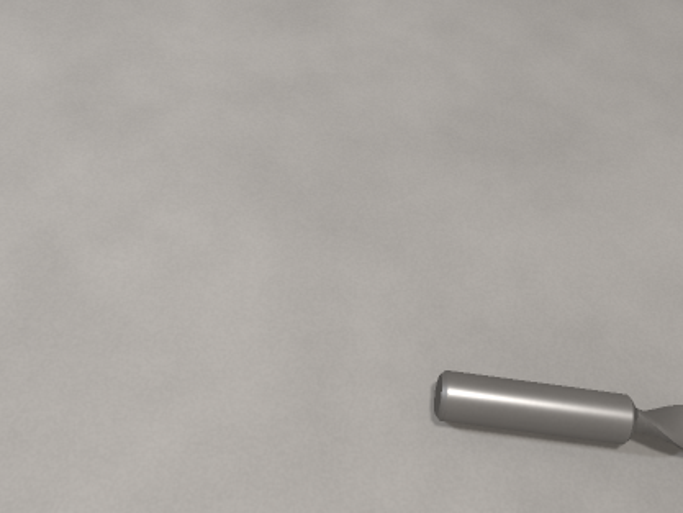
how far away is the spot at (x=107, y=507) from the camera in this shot Approximately 7.3 in.
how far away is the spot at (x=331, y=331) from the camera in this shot Approximately 8.4 in.
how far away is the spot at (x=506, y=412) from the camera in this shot Approximately 7.8 in.
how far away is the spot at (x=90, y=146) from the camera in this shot Approximately 9.4 in.
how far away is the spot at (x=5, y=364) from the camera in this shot Approximately 7.9 in.
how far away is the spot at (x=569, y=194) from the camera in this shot Approximately 9.8 in.
